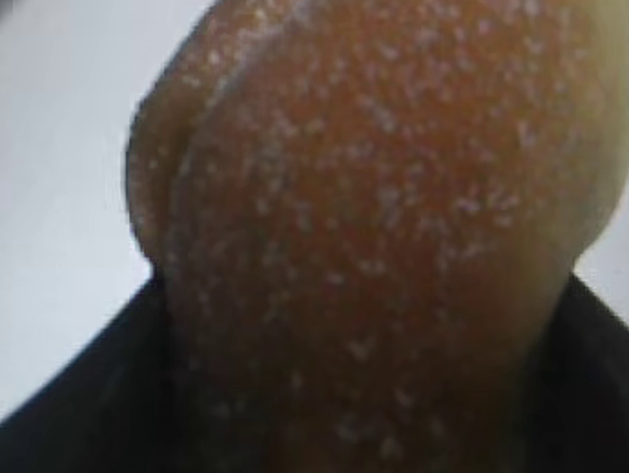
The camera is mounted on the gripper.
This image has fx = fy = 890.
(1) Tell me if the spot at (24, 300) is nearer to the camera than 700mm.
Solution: yep
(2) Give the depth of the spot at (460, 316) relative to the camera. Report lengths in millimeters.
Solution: around 89mm
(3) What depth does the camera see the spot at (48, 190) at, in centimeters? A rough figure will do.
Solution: around 27cm
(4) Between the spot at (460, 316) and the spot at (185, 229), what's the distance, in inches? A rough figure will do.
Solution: around 1in
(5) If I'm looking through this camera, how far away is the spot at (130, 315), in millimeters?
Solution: around 106mm
